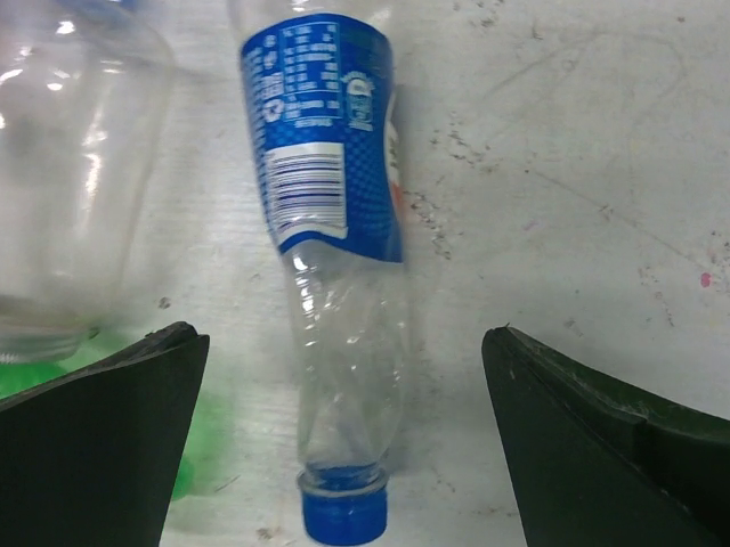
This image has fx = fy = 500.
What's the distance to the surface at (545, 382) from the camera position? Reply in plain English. The surface at (545, 382) sits about 10.4 cm away.
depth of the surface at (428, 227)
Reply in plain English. 20.3 cm from the camera.
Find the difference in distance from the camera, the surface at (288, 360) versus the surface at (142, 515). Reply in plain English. The surface at (288, 360) sits 10.4 cm further back.
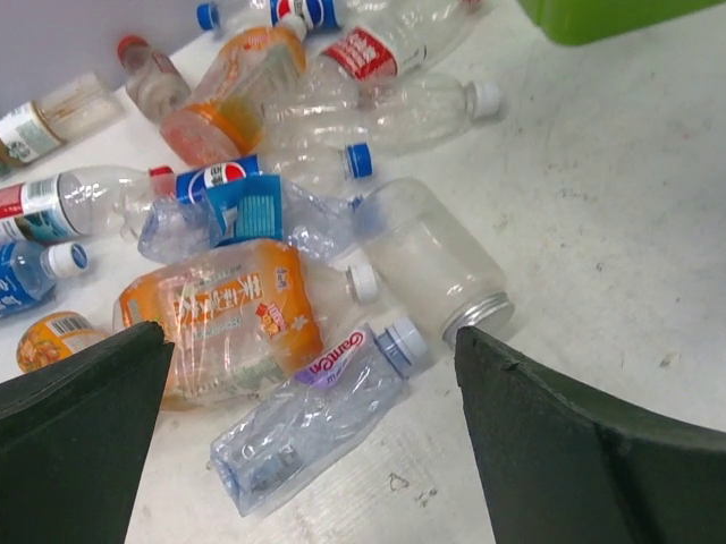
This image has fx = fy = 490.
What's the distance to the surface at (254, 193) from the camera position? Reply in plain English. The surface at (254, 193) sits about 40.2 cm away.
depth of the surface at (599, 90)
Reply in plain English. 47.2 cm from the camera.
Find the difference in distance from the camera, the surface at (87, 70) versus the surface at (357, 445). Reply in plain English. The surface at (87, 70) sits 20.1 cm further back.
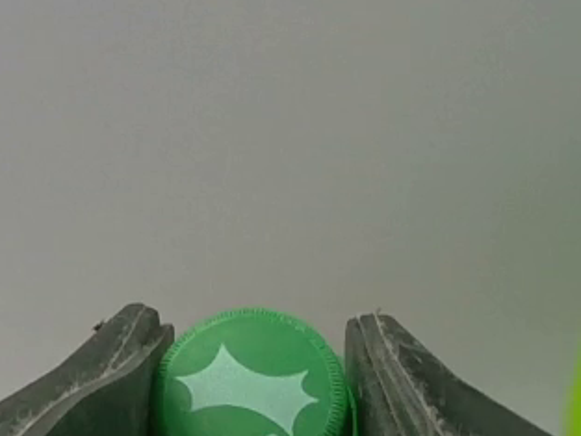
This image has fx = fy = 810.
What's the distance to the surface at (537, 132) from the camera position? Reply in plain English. The surface at (537, 132) sits about 67.8 cm away.
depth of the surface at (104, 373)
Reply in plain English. 10.3 cm from the camera.
